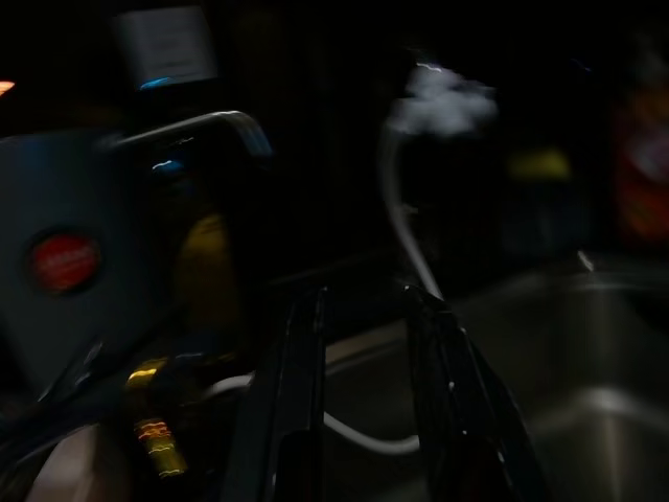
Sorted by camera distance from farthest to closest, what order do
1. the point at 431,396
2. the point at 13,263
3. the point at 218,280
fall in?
the point at 218,280 > the point at 13,263 > the point at 431,396

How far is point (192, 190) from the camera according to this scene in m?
0.463

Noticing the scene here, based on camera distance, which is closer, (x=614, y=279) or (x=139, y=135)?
(x=139, y=135)

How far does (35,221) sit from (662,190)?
0.709 meters

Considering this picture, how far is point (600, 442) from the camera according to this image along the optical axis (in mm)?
541

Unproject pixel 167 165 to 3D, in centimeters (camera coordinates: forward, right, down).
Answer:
(45.1, -18.2, -9.9)

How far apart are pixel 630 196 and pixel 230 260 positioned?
1.805 feet

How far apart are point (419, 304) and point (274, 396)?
0.038 metres

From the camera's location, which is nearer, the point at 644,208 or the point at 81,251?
the point at 81,251

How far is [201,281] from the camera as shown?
18.72 inches

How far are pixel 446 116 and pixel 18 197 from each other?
342mm

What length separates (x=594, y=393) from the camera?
578 millimetres

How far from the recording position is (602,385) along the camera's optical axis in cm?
57.7

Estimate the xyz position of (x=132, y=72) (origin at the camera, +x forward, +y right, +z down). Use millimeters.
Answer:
(481, -237, -216)

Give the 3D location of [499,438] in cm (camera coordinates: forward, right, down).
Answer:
(6.4, 2.6, 2.8)

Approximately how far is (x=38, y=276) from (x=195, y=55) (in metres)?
0.337

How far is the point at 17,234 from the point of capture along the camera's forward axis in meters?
0.282

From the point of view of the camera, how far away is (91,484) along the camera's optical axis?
18.1 centimetres

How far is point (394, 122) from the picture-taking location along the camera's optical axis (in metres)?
0.387

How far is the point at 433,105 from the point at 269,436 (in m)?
0.359

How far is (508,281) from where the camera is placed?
572 mm

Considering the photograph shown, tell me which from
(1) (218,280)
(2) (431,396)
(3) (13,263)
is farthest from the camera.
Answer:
(1) (218,280)

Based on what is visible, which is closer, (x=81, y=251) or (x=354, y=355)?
(x=81, y=251)
